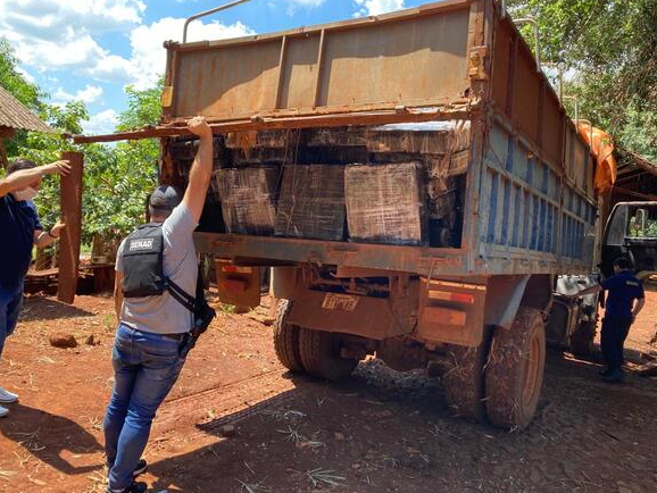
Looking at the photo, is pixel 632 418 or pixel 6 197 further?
pixel 632 418

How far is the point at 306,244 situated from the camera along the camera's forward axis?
142 inches

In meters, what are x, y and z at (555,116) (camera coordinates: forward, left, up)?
(4.93, -2.05, 1.18)

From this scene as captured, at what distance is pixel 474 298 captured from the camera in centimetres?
333

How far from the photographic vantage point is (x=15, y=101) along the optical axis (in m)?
11.2

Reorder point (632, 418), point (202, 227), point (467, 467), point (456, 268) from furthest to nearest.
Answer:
1. point (632, 418)
2. point (202, 227)
3. point (467, 467)
4. point (456, 268)

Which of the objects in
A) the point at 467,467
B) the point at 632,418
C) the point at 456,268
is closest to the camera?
the point at 456,268

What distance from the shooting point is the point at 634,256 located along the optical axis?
803 cm

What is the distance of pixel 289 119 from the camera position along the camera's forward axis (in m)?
3.35

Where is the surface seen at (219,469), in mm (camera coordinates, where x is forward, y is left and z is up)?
(3266, 651, -1338)

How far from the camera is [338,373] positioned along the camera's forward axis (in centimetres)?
524

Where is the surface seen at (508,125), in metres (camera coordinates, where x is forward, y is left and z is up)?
(3.56, -1.18, 0.79)

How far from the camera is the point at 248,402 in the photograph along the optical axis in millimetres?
4532

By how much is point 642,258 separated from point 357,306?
5865 millimetres

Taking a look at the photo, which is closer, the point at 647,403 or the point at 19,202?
the point at 19,202

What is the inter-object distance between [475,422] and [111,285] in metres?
6.04

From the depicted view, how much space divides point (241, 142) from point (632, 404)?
472 centimetres

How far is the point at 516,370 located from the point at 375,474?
141cm

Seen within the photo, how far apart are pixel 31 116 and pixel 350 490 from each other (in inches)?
411

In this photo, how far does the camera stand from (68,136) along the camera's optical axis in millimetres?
3907

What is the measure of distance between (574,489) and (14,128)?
10561mm

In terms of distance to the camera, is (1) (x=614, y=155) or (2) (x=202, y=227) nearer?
(2) (x=202, y=227)

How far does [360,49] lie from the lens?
354 cm
